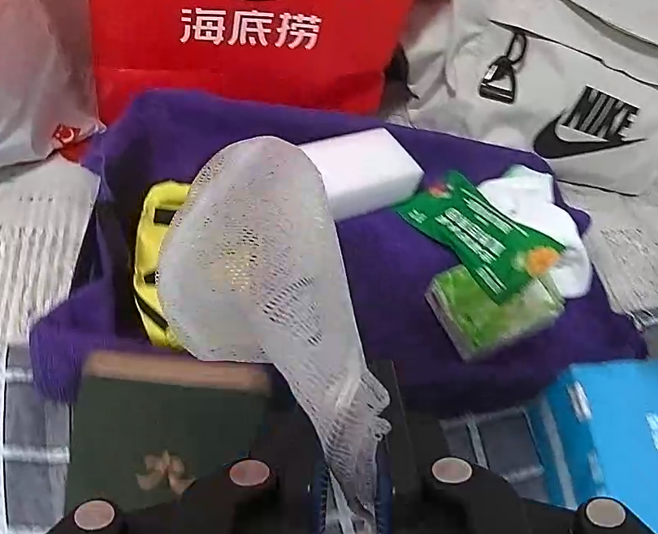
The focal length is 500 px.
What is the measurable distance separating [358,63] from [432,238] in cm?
14.2

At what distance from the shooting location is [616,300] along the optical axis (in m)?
0.365

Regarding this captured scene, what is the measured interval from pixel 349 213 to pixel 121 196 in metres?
0.150

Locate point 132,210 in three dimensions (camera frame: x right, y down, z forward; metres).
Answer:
(-0.113, -0.032, 0.270)

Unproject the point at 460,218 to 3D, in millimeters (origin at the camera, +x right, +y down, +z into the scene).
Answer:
(89, -33, 332)

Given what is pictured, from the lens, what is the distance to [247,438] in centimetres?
18.0

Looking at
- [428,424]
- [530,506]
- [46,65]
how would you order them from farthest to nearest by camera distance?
[46,65] → [428,424] → [530,506]

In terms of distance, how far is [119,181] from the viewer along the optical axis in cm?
27.1

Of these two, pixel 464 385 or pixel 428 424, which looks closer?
pixel 428 424

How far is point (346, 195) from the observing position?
319 mm

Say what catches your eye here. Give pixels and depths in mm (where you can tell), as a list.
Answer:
- dark green tin (158, 432): 172 mm
- beige Nike bag (548, 89): 372 mm
- blue tissue pack (637, 464): 208 mm
- purple towel (402, 342): 290 mm
- white mesh foam sleeve (264, 268)
- white sponge block (361, 171): 327 mm

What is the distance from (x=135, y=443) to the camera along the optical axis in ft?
0.547

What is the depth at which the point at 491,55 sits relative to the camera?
0.370 metres

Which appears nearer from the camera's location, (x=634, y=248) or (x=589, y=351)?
(x=589, y=351)

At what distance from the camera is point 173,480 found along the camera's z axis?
162 mm

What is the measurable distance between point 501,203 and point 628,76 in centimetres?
22.5

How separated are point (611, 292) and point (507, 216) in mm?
142

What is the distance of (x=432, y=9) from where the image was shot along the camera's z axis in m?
0.379
